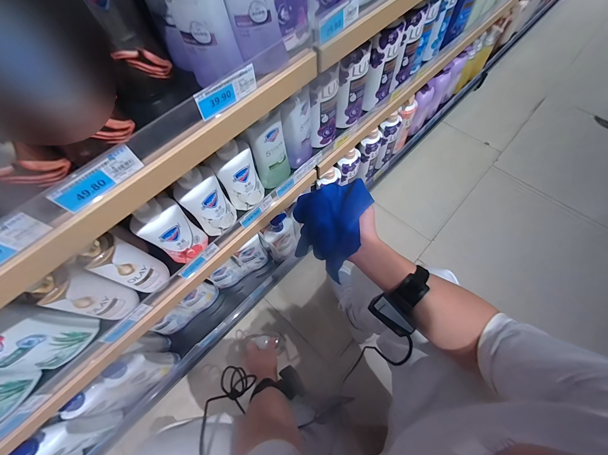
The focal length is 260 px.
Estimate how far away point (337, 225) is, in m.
0.430
